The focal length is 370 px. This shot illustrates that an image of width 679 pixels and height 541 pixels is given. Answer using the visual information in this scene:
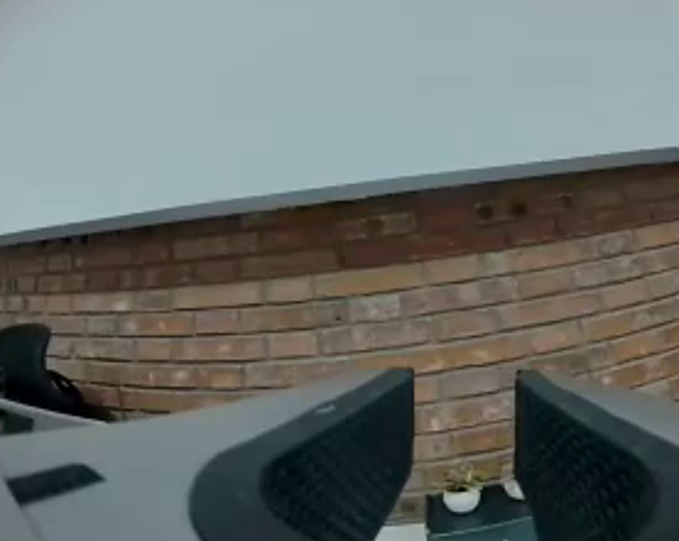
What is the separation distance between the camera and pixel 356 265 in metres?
0.843

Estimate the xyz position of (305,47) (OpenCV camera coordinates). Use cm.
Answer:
(-10.8, -50.9, 79.5)

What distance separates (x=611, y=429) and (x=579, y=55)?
0.878m

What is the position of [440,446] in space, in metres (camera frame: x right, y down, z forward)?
(0.186, 0.373, 0.743)

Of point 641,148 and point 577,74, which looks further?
point 577,74

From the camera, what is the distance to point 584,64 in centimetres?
60.1

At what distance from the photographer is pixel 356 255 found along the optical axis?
0.846 m

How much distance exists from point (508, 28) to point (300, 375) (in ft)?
3.015

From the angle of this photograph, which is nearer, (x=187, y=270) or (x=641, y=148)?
(x=641, y=148)

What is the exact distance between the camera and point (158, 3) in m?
0.985

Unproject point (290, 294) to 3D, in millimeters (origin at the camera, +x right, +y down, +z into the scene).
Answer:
(-110, 55, 877)

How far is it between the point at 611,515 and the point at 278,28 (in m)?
1.027

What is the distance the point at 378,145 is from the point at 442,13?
0.382m

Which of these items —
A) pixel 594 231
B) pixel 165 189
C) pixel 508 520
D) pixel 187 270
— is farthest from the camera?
pixel 187 270

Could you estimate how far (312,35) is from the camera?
79.6cm

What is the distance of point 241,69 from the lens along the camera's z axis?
83.5 cm

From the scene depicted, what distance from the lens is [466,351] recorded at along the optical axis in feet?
2.465

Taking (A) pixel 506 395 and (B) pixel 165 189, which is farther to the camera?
(B) pixel 165 189

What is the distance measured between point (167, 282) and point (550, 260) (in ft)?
3.021

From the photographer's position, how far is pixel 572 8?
2.041 feet

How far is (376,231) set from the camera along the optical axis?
0.841 meters

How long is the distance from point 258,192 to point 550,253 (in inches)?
25.03

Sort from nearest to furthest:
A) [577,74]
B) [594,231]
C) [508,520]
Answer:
1. [508,520]
2. [577,74]
3. [594,231]
